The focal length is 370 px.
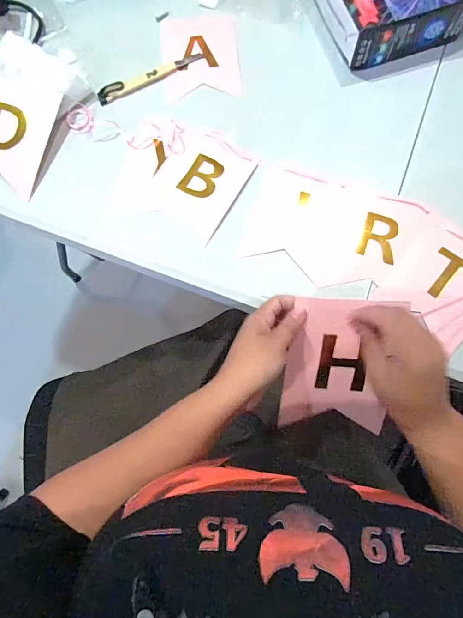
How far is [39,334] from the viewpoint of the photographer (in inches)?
61.55

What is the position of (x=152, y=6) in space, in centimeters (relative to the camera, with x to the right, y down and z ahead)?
(-13.4, -51.3, 62.3)

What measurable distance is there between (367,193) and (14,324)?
1499mm

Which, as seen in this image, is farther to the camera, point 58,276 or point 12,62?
point 58,276

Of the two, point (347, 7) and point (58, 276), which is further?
point (58, 276)

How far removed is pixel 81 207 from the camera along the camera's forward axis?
0.52 m

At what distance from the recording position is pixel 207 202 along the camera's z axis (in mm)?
521

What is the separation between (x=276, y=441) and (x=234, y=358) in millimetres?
171

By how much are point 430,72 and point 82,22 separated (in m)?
0.57

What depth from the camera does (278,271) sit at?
495mm

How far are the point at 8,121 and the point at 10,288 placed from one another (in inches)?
43.95

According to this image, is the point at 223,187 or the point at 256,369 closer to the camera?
the point at 256,369

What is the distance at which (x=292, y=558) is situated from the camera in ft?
0.70

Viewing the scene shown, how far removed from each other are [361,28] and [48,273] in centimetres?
139.4

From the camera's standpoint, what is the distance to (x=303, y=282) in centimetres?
48.7

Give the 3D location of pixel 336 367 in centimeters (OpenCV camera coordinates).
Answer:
(11.4, 6.3, 39.7)

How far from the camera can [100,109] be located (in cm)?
56.5

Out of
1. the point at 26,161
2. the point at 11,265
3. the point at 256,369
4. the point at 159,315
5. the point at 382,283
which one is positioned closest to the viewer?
the point at 256,369

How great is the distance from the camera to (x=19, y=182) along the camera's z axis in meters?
0.53

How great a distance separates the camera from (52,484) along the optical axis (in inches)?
11.65

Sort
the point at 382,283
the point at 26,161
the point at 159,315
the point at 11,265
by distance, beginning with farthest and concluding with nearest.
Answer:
the point at 11,265 → the point at 159,315 → the point at 26,161 → the point at 382,283

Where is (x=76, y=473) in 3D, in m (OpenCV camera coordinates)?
(-0.128, 0.136, 0.304)

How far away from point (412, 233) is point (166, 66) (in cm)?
45.7
